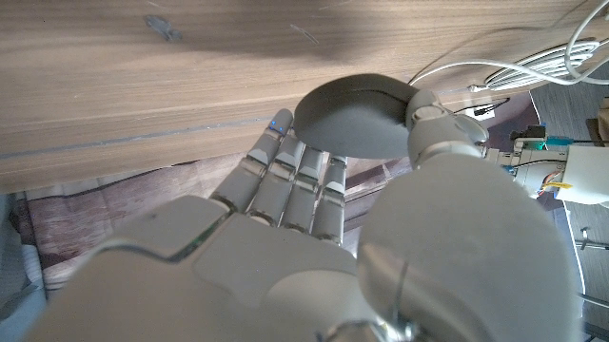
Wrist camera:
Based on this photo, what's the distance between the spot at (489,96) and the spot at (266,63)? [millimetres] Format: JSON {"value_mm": 754}
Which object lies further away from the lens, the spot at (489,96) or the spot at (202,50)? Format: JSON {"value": "spot at (489,96)"}
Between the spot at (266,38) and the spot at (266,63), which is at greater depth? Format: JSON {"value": "spot at (266,63)"}
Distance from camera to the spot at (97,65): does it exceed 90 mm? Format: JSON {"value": true}
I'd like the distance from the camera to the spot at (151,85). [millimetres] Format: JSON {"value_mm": 198}
